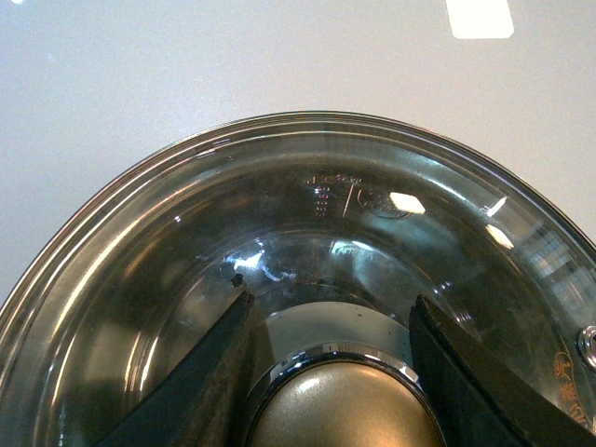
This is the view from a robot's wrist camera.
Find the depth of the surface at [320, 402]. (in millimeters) 76 millimeters
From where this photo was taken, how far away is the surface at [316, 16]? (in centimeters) 36.1 centimeters
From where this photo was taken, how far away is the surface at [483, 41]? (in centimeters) 35.5 centimeters
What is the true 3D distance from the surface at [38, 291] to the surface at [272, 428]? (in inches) 4.0 inches
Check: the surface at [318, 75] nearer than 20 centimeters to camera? no
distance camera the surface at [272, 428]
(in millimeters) 75 millimeters
